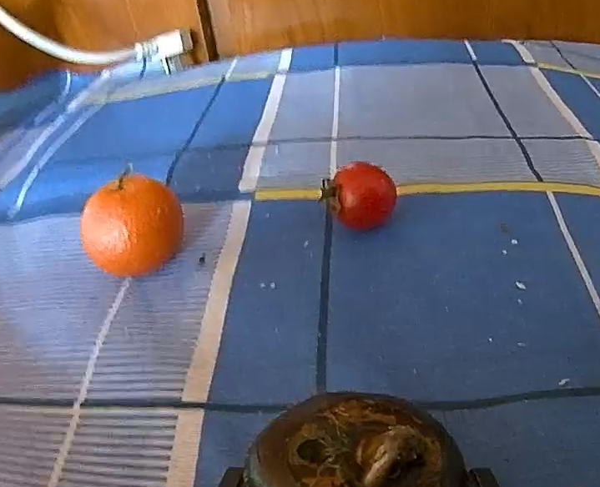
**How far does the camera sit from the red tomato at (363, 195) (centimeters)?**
19.0 centimeters.

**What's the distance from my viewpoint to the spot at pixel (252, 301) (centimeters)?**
17.6 centimeters.

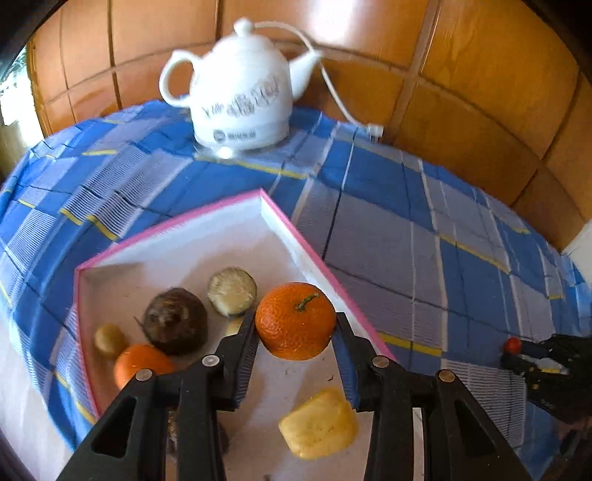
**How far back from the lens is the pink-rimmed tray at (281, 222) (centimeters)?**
18.2 centimeters.

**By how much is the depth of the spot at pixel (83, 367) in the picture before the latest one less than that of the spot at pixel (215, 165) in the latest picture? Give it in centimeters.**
10.5 centimeters.

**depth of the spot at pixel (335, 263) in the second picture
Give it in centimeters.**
19.8 centimeters.

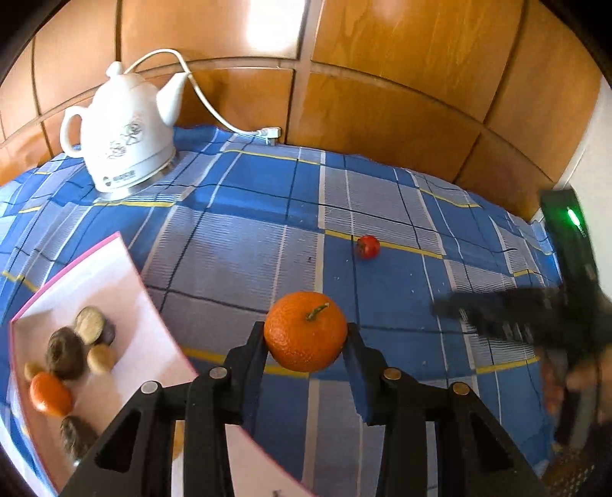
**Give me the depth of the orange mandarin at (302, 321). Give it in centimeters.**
10.1 centimeters.

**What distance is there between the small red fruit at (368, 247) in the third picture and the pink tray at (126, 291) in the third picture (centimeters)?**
24.6 centimeters.

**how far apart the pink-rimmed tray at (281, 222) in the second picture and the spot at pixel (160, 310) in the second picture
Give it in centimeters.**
11.4 centimeters.

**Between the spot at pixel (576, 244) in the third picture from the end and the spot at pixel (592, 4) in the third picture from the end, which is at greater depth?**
The spot at pixel (592, 4) in the third picture from the end.

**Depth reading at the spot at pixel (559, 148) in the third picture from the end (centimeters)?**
23.7 centimeters.

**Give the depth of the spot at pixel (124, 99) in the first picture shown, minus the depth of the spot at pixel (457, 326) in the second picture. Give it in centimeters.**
17.9 centimeters.

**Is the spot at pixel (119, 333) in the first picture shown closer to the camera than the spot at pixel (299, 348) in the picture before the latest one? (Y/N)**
N.

